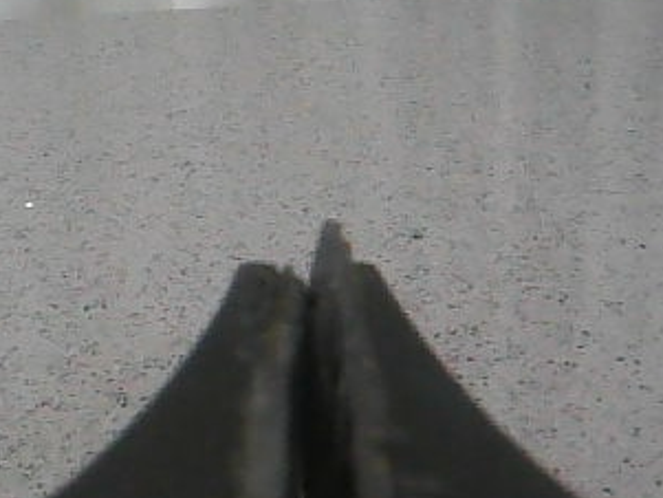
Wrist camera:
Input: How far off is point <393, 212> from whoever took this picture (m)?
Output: It's roughly 0.509 m from the lens.
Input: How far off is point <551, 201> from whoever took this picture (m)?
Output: It's roughly 0.515 m from the lens.
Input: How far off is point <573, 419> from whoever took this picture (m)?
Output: It's roughly 0.387 m from the lens.
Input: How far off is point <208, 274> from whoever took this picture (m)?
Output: It's roughly 0.472 m from the lens.
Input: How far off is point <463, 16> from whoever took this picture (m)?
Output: It's roughly 0.744 m from the lens.
